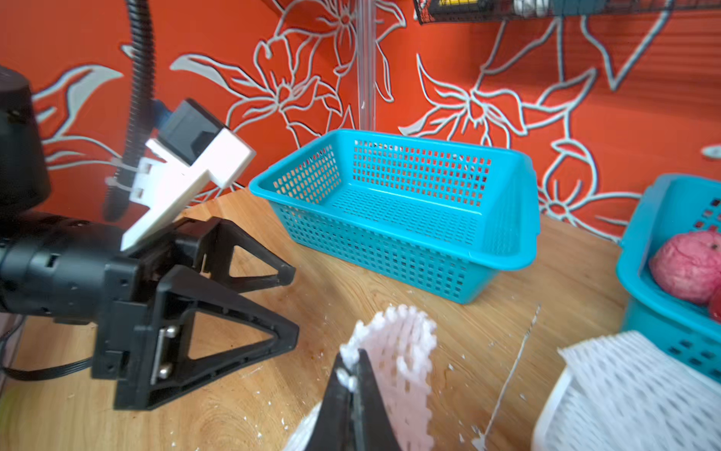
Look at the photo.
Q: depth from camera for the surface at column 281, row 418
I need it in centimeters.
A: 23 cm
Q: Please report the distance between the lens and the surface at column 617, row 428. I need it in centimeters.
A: 15 cm
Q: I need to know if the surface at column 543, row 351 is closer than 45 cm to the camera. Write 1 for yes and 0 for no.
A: 1
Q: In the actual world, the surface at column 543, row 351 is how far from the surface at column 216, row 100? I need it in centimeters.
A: 65 cm
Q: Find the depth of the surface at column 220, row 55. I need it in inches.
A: 19 in
